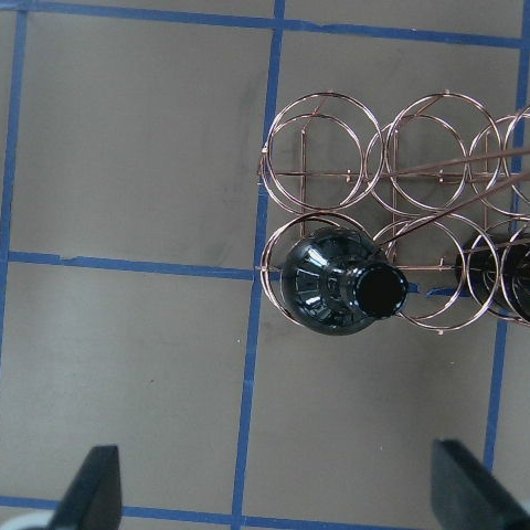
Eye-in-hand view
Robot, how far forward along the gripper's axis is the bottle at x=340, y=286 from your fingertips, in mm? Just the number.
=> 111
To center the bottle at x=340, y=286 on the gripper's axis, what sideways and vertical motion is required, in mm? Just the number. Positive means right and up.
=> (43, 37)
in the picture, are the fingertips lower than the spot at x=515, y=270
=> yes
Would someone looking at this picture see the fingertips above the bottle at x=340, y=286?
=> no
